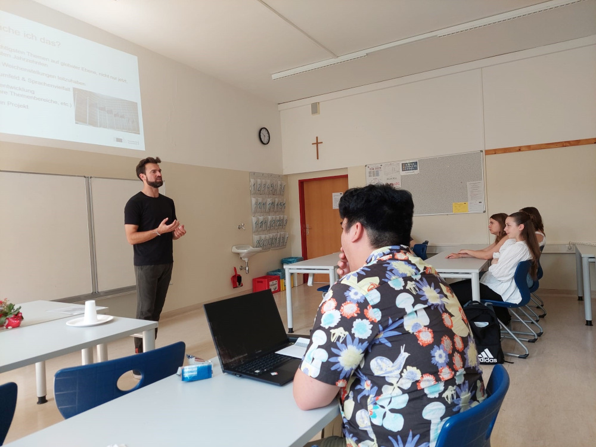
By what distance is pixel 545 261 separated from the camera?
5.55 m

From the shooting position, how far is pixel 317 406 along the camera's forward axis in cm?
101

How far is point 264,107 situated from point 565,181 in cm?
480

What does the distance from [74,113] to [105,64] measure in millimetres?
728

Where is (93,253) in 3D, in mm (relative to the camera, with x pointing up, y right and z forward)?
(-312, -2116, 4105)

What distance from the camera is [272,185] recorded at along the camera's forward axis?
7.16m

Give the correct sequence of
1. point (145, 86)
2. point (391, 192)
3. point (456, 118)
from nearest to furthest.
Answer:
1. point (391, 192)
2. point (145, 86)
3. point (456, 118)

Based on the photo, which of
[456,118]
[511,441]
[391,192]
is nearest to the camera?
[391,192]

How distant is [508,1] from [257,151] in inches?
162

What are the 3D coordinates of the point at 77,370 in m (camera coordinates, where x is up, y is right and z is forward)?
(-0.46, -0.69, 1.24)

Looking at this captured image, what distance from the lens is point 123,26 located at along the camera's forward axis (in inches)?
170

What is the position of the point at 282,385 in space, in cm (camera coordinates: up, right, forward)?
(-48, -5, 117)

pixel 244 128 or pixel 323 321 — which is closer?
pixel 323 321

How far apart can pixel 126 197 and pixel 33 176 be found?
0.96 metres

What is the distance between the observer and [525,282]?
3283 mm

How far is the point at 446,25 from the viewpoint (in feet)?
15.4

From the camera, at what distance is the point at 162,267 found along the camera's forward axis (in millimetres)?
3291

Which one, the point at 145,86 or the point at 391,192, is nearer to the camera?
the point at 391,192

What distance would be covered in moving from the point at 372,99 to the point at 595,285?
165 inches

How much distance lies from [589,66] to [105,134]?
6.04 metres

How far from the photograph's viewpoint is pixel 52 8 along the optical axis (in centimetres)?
392

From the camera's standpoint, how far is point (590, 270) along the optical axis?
206 inches
